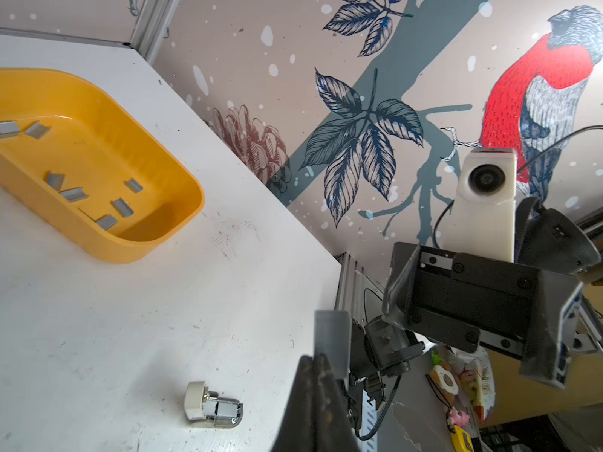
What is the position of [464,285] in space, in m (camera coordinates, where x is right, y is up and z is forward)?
(0.126, -0.043, 0.191)

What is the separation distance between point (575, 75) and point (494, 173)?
50.3 centimetres

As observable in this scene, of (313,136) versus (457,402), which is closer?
(313,136)

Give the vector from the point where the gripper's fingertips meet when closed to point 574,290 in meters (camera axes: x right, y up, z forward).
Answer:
(0.156, 0.014, 0.047)

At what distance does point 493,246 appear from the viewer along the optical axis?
183 millimetres

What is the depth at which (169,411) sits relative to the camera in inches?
11.28

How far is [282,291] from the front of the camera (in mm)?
498

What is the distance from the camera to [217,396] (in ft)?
1.03

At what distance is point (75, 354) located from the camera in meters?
0.26

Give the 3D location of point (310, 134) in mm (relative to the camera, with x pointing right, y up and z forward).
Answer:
(23, 211, 622)

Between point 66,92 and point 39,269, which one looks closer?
point 39,269

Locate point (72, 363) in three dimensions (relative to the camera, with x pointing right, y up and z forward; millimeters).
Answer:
(-219, -123, 256)

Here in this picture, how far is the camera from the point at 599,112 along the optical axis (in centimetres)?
45.9

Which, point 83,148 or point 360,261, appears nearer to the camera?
point 83,148

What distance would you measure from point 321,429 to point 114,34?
2.592 feet

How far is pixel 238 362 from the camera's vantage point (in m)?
0.36

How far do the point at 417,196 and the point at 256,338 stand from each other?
48.2cm

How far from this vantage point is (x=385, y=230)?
69.7cm

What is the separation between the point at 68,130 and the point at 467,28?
67.1cm

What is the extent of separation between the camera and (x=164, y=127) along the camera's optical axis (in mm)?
519

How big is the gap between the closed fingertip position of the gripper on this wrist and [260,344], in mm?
341

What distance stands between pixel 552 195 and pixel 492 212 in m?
0.57

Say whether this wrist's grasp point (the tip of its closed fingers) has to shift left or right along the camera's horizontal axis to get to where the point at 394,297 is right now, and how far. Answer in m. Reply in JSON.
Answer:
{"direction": "right", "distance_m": 0.055}

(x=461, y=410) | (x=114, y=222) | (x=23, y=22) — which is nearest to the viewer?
(x=114, y=222)

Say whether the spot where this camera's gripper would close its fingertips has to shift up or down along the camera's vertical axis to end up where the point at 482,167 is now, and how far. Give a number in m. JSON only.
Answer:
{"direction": "up", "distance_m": 0.088}

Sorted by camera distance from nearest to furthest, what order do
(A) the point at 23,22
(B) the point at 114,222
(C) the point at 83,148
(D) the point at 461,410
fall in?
(B) the point at 114,222
(C) the point at 83,148
(A) the point at 23,22
(D) the point at 461,410

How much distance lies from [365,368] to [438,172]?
430 millimetres
